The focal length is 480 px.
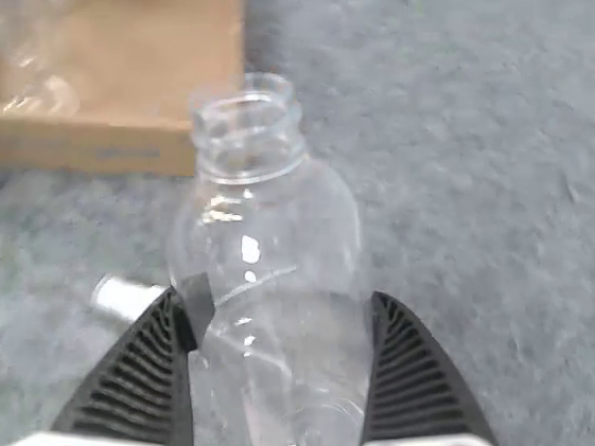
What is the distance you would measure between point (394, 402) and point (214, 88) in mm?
272

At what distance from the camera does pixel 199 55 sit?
13.05 inches

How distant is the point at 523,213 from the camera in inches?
12.67

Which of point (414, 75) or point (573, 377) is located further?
point (414, 75)

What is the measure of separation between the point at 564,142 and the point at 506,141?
0.161 feet

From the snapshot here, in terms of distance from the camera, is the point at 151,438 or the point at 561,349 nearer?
the point at 151,438

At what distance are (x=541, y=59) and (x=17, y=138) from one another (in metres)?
0.39

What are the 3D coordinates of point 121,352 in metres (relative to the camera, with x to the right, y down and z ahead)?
(-0.037, 0.027, 0.103)

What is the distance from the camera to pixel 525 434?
0.844ft

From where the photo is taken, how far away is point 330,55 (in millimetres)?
355

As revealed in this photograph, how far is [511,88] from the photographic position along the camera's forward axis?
372 mm

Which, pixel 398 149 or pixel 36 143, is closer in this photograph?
pixel 36 143

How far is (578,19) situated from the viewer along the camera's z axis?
1.391 feet

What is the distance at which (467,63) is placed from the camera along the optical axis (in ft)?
1.23

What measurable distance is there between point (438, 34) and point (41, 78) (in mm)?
292

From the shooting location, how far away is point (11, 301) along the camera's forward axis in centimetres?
24.6

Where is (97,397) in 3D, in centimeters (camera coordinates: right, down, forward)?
(-3.7, 3.3, 9.0)

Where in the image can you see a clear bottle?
[265, 208]
